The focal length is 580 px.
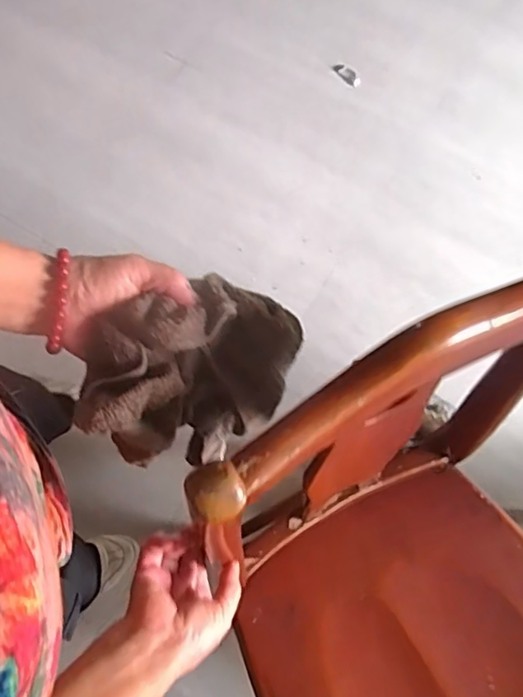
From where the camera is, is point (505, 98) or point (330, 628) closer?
point (330, 628)

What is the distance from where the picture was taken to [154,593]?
43.1 cm

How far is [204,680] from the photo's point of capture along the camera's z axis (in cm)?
105.6

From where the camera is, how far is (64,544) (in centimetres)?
38.9

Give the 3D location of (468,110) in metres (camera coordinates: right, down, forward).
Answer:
(0.495, -0.589, 1.580)

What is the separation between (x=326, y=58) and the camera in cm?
152.2

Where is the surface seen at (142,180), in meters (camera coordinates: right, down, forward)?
(-0.328, -0.433, 1.508)

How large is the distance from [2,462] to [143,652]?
0.799ft

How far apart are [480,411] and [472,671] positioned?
1.065ft

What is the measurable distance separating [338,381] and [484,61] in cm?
153.3

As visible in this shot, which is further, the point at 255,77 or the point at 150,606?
the point at 255,77

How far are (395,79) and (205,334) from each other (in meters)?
1.383

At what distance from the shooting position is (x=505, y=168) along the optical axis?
1.570 metres

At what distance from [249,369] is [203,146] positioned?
46.86 inches

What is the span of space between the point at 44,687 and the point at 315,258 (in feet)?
3.955

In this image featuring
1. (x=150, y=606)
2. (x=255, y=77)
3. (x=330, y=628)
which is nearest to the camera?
(x=150, y=606)

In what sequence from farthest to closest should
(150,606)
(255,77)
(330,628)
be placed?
(255,77) → (330,628) → (150,606)

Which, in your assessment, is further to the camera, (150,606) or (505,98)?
(505,98)

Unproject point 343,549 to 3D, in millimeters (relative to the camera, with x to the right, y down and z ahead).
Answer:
(93, 254, 732)

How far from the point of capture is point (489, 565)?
74.3 centimetres

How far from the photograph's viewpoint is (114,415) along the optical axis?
1.186 ft

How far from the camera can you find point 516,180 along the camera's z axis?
1.561m

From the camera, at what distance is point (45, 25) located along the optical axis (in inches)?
63.72
